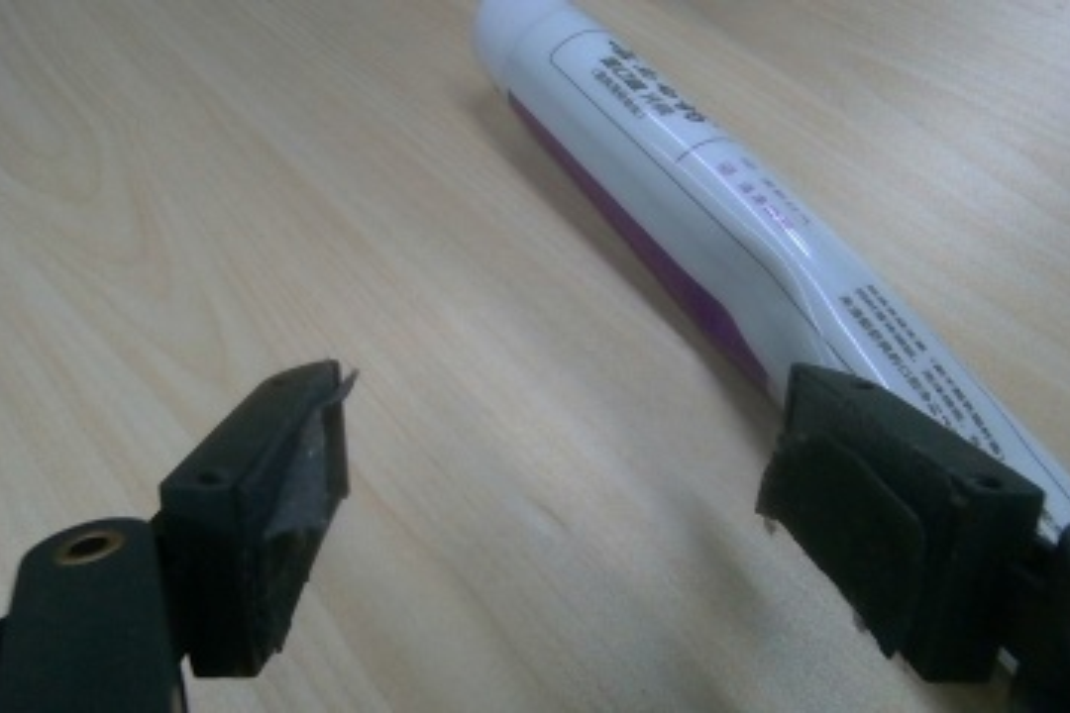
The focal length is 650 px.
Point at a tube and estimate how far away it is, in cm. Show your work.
Pixel: (783, 298)
Endpoints: (717, 340), (824, 229)
Apparent size = √((824 - 717)² + (340 - 229)²) = 154 px
Physical size ≈ 3.0 cm
Distance = focal length · physical size / apparent size = 650 · 3.0 / 154 = 12.7 cm
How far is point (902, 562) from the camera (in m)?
0.069
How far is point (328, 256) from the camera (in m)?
0.163
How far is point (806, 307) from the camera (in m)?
0.119
